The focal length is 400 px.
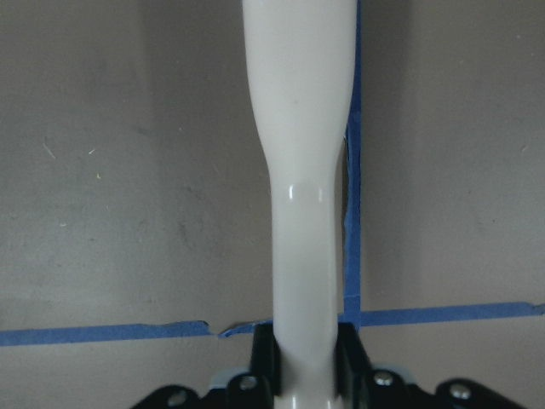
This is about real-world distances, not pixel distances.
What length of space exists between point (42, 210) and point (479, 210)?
0.237m

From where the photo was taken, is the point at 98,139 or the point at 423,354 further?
the point at 423,354

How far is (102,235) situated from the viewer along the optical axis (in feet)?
0.707

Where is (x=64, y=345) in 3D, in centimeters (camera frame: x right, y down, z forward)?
(-12.3, 8.2, 23.1)

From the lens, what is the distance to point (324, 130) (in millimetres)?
143

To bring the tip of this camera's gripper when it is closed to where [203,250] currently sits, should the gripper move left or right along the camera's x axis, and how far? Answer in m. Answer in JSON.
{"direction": "left", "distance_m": 0.051}

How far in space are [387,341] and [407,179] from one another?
0.323 feet

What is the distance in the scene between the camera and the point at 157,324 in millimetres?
230

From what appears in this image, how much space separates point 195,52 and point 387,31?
9.5cm

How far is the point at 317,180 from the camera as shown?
143 millimetres

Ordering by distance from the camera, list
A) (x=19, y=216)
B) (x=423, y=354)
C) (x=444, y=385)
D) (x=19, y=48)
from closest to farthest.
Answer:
(x=444, y=385), (x=19, y=48), (x=19, y=216), (x=423, y=354)

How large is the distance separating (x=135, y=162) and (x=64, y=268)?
74 mm

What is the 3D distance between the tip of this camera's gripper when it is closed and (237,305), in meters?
0.075

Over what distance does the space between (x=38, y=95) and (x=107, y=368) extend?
6.25 inches

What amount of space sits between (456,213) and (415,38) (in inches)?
3.73

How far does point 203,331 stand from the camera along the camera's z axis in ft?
0.760

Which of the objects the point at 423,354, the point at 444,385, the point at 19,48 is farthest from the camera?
the point at 423,354

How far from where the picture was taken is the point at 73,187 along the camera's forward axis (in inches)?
8.21

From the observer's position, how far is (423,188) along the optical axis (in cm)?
21.3

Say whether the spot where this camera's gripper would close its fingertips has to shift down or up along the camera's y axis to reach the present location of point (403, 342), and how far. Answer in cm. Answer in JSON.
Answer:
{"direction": "down", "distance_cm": 2.4}

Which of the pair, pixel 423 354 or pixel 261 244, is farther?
pixel 423 354

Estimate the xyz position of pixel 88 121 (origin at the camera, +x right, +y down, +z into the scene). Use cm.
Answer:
(-9.4, -4.3, 20.0)

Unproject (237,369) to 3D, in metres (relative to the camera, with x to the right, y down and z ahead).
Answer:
(-0.022, 0.098, 0.238)

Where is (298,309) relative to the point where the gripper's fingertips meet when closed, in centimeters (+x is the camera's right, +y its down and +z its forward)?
(-0.3, -2.1, -1.9)

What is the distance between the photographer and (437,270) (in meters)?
0.226

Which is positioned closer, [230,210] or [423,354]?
[230,210]

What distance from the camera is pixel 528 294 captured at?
231 mm
